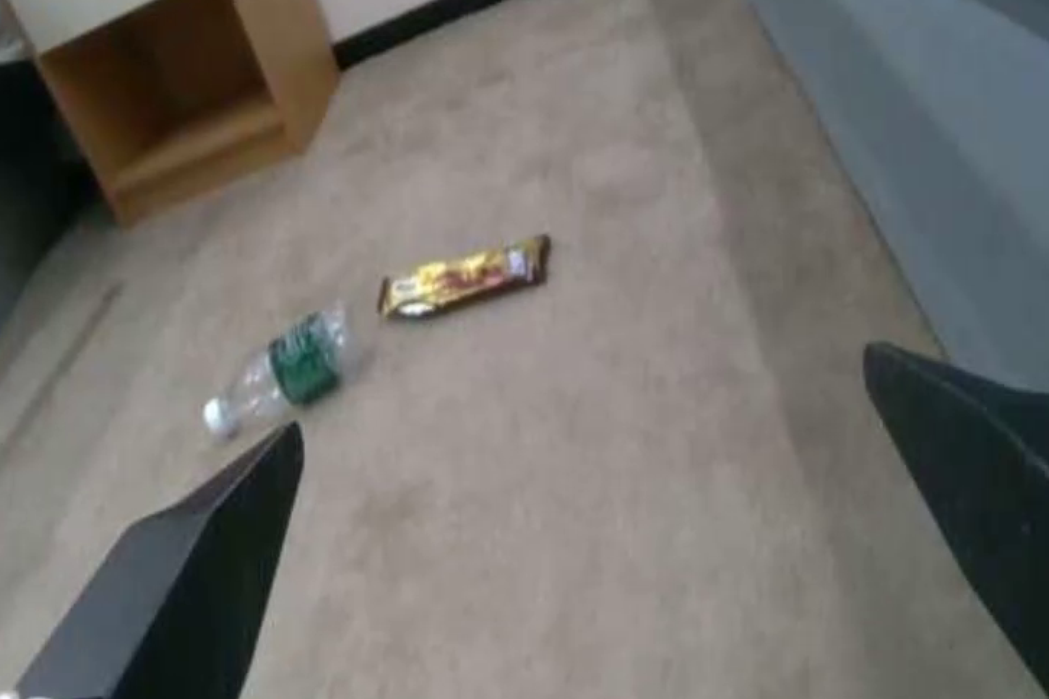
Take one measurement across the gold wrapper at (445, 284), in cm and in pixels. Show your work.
Real size ≈ 19.9 cm
Edge pixels: (379, 303), (546, 256)
Size in the image = √((546 − 379)² + (303 − 256)²) = 173 px
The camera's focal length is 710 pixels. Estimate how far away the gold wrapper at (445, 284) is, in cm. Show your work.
Depth = focal length × real size / size in the image = 710 × 19.9 / 173 = 81.7 cm
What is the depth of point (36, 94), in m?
1.307
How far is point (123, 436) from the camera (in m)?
0.851
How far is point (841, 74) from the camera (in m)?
0.553
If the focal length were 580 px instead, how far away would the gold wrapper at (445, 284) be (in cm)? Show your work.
Depth = focal length × real size / size in the image = 580 × 19.9 / 173 = 66.7 cm
